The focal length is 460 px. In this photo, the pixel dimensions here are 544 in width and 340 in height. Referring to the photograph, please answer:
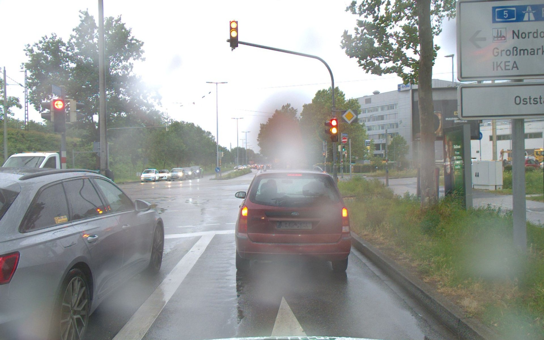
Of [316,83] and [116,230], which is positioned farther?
[316,83]

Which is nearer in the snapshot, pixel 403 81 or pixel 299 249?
pixel 299 249

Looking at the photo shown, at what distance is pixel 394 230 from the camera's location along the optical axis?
29.8ft

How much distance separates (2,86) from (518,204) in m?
48.1

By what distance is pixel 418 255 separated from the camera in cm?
687

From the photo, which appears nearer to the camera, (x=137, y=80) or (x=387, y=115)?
(x=387, y=115)

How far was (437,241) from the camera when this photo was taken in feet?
24.4

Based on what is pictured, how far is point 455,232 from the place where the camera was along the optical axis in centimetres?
841

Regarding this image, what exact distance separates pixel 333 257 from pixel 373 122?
230 centimetres

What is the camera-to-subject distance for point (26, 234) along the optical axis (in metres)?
3.14

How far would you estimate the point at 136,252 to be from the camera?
5.38 m

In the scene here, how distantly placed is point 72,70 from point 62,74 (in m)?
2.79

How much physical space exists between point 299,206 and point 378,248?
248 centimetres

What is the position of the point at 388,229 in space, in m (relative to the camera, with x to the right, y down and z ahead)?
(2.28, 1.21, 9.35)

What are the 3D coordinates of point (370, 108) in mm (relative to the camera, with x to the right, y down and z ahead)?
(1501, -891, 7323)

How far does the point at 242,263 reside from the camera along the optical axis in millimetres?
6031

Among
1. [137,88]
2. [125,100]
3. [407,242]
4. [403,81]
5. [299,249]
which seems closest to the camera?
[299,249]

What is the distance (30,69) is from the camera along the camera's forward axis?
59033 mm

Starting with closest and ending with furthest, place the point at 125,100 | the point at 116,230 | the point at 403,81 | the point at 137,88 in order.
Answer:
the point at 116,230 < the point at 403,81 < the point at 125,100 < the point at 137,88

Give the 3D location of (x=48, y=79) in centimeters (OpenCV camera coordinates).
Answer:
(-2892, -1059, 5803)

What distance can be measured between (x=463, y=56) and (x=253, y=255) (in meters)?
4.16

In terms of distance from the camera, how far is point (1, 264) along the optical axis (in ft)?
9.41

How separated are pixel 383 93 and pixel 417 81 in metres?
0.53
